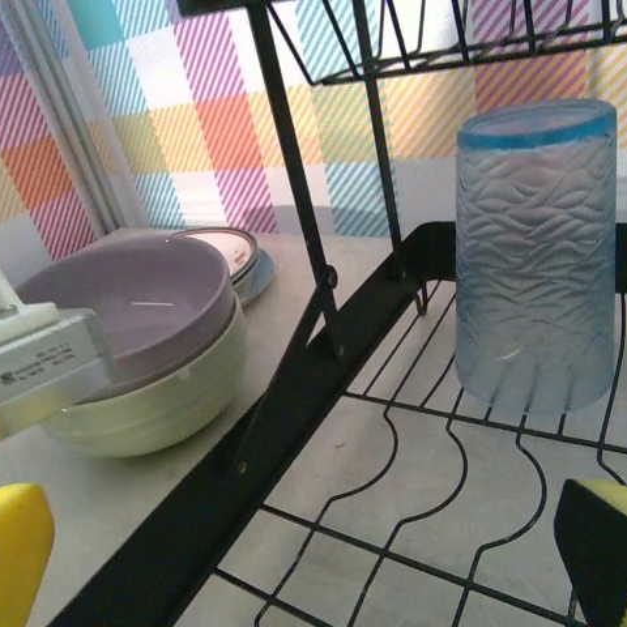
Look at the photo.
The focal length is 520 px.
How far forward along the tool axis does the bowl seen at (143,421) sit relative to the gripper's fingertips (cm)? Approximately 16.7 centimetres.
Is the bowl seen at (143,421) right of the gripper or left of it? Easy: left.
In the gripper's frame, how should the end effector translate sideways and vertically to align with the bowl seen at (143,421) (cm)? Move the gripper 8.9 centimetres to the left and 11.1 centimetres down.
